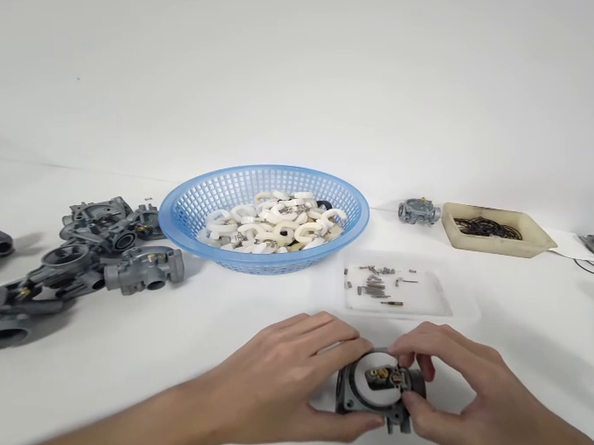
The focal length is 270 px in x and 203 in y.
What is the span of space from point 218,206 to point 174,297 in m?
0.190

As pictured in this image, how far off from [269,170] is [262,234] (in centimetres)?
18.0

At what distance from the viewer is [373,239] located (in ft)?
1.569

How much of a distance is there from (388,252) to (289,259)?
201 millimetres

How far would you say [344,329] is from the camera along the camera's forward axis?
0.850 ft

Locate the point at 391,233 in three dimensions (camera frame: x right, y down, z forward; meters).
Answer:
(0.176, 0.027, 0.494)

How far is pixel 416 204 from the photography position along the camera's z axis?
488mm

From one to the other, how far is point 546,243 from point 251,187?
545mm

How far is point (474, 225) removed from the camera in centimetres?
50.3

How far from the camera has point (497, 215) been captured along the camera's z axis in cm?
50.8

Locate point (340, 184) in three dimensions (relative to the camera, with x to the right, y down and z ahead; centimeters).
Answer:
(7.8, -9.0, 46.7)

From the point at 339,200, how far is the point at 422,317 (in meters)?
0.260

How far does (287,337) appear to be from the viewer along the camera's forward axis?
0.254m

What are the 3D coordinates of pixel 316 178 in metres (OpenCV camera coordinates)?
(0.036, -0.108, 0.496)

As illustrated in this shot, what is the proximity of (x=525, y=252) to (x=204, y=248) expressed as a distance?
51.5 centimetres

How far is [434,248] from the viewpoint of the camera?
47.0cm

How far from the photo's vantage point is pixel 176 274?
384 mm

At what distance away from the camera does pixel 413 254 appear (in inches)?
17.79
